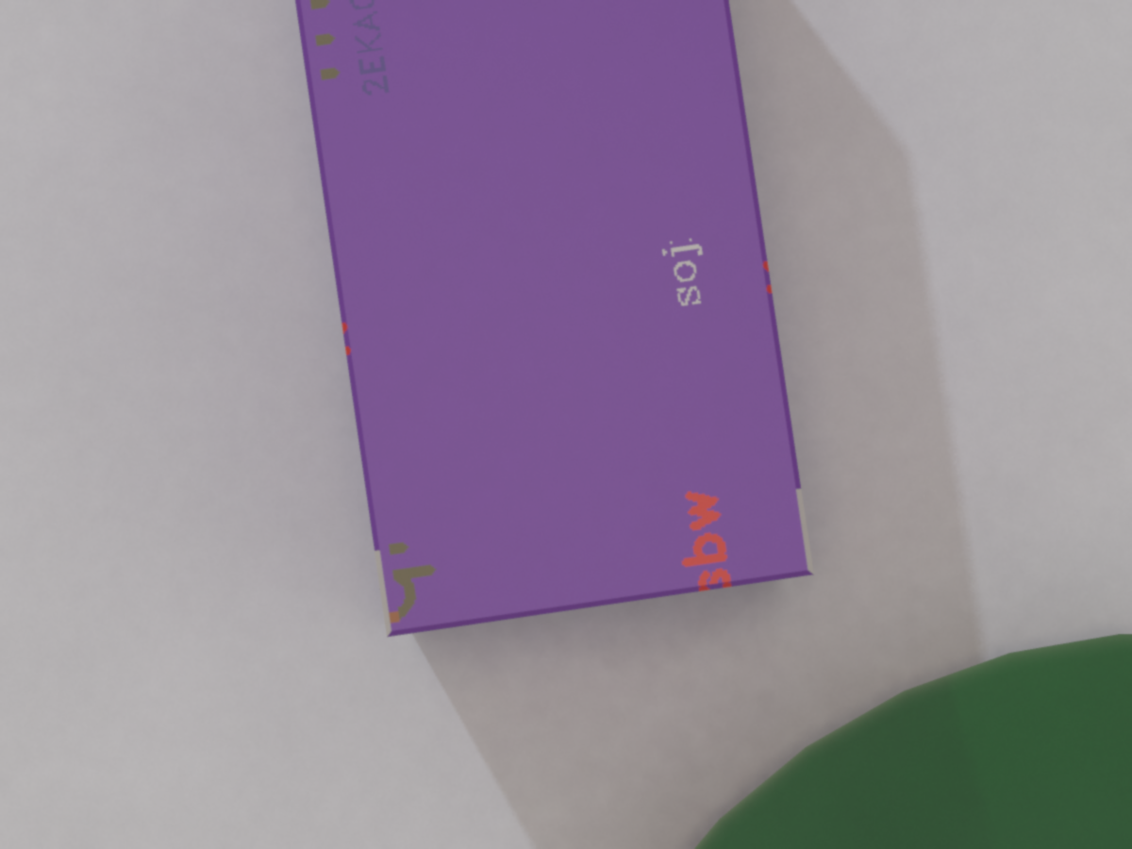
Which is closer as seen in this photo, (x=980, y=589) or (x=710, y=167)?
(x=710, y=167)

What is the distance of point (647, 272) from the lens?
57.8 cm

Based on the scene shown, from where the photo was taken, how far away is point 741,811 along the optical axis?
635 millimetres

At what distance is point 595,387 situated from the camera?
0.577m

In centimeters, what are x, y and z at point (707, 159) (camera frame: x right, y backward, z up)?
(2.0, -57.8, 3.8)

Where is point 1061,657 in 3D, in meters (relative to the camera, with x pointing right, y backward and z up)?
(0.078, -0.635, -0.037)

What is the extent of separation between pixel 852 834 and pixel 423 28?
5.96 inches

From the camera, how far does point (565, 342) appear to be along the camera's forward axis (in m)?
0.577

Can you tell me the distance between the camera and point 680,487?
0.577 m

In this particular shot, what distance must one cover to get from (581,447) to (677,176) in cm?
4.1

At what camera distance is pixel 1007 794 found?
2.108 ft

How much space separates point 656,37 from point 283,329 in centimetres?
10.7

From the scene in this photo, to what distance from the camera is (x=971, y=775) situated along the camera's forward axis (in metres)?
0.641

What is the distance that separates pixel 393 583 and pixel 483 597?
0.013m

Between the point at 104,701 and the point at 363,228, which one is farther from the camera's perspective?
the point at 104,701

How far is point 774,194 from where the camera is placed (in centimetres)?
65.9

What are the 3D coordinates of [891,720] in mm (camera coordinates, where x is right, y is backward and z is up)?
(51, -635, -47)

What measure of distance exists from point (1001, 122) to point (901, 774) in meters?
0.108

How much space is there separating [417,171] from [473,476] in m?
0.045

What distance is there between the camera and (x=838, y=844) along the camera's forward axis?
64.0 cm
